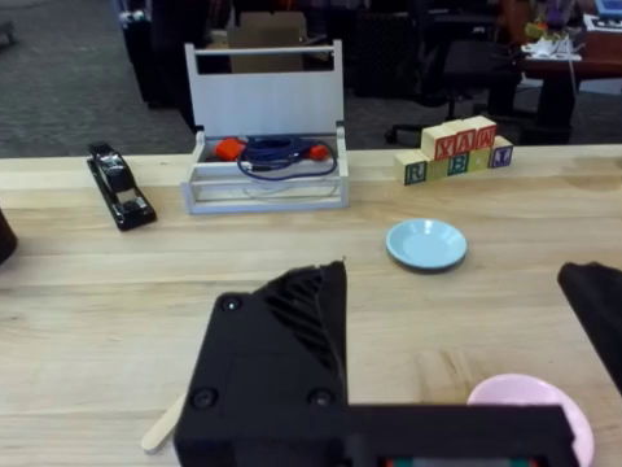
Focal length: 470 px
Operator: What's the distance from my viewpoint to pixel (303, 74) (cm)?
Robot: Estimated at 57.1 cm.
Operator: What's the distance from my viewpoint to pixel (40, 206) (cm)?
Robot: Estimated at 58.0 cm.
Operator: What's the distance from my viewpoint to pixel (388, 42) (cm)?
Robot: Estimated at 291.3 cm.
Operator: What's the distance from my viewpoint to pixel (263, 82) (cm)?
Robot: Estimated at 57.7 cm.
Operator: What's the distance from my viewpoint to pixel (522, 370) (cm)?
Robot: Estimated at 34.4 cm.
